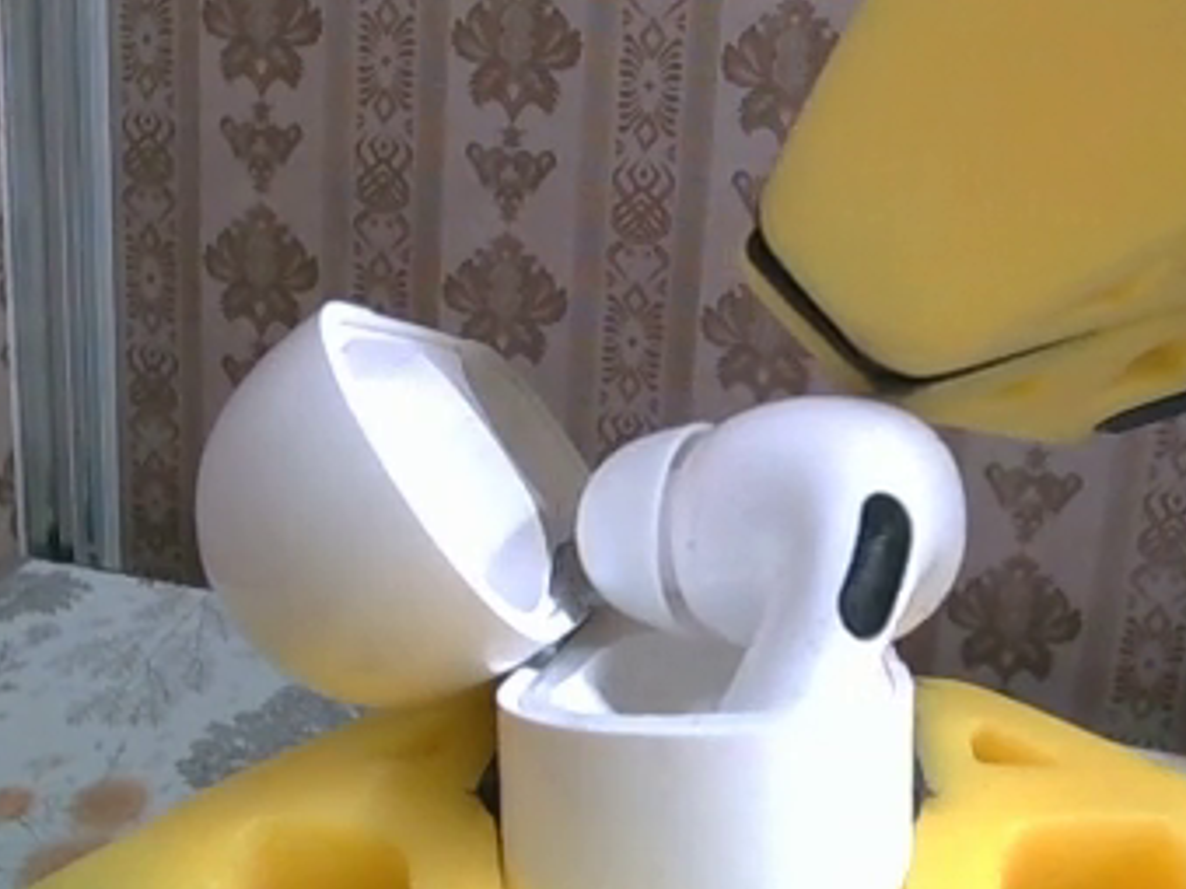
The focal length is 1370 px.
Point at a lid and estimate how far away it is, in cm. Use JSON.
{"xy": [386, 484], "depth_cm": 6.2}
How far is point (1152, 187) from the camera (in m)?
0.07
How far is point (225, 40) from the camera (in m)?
0.73
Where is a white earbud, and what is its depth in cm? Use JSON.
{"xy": [792, 533], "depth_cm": 6.9}
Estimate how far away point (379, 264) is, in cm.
73.6
